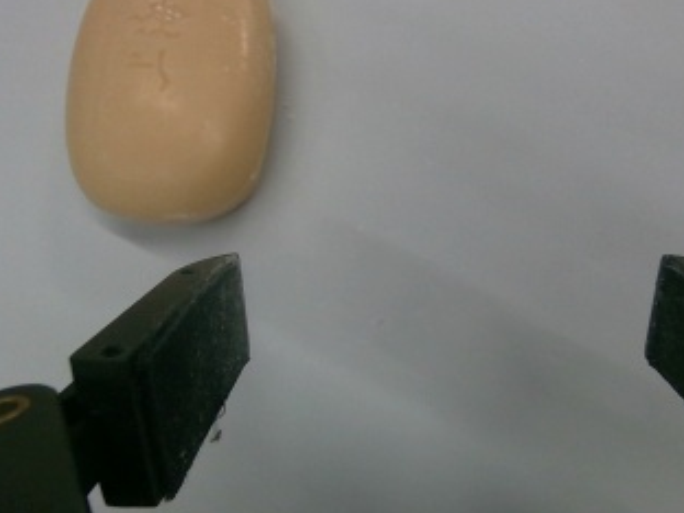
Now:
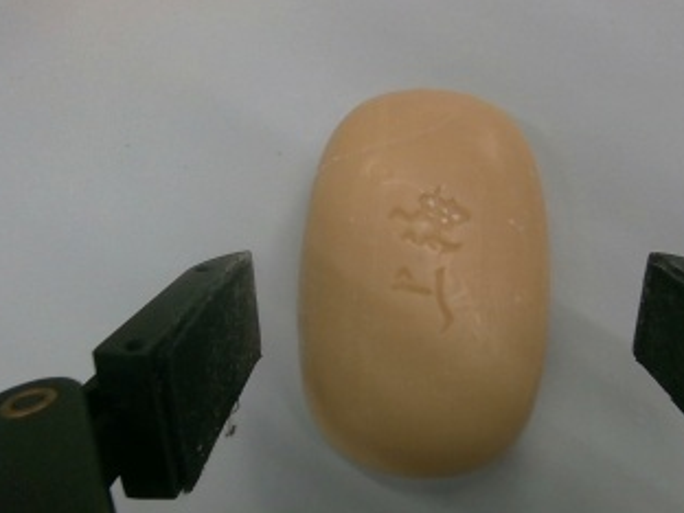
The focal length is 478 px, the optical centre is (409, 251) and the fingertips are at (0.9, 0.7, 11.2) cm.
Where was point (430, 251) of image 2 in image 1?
[155, 40]
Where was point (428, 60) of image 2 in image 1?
out of view
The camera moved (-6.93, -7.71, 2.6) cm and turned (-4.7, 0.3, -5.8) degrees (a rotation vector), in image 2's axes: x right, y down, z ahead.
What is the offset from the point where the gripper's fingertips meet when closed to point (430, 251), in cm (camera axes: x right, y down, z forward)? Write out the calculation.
Match in image 1: (155, 40)
Lens distortion: small
Without the rotation = (155, 40) rotated by (4.7, -0.3, 5.8) degrees = (166, -36)
Shift in y = -36 - 251 = -287 px
Pixels from centre = -36 - 251 = -287 px
Depth = (focal length · move down - pixels from centre · move ahead) / shift = (478 · (-7.71) - (-287) · 2.6) / (-287) = (-3685.38 - (-746.2)) / (-287) = -2939.18 / (-287) = 10.2 cm
Right of the camera = (x - centre x) · depth / focal length = (430 - 409) · 10.2 / 478 = 0.4 cm
Down from the camera = (y - centre y) · depth / focal length = (251 - 251) · 10.2 / 478 = 0.0 cm
From the fingertips = (right, down, depth) - fingertips = (0.4, 0.0, 10.2) - (0.9, 0.7, 11.2) = (-0.5, -0.7, -1.0) cm
Would the fingertips close on that exact spot? yes
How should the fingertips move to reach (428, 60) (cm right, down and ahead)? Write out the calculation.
Match in image 1: out of view, so can't triangulate
Depth by eye ≈ 13.8 cm
Right of the camera = (x - centre x) · depth / focal length = (428 - 409) · 13.8 / 478 = 0.5 cm
Down from the camera = (y - centre y) · depth / focal length = (60 - 251) · 13.8 / 478 = -5.5 cm
From the fingertips = (right, down, depth) - fingertips = (0.5, -5.5, 13.8) - (0.9, 0.7, 11.2) = (-0.4, -6.2, 2.6) cm
Would the fingertips close on that exact spot? no
